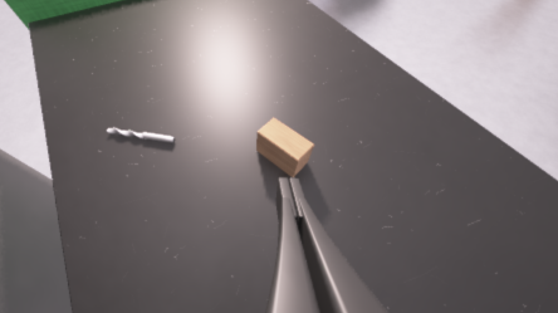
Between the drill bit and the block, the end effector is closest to the block.
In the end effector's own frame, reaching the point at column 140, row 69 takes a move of 0.202 m left, 0.035 m up and 0.287 m forward.
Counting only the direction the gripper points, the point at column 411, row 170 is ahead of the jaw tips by 0.125 m.
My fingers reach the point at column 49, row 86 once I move 0.331 m left, 0.016 m up and 0.254 m forward.
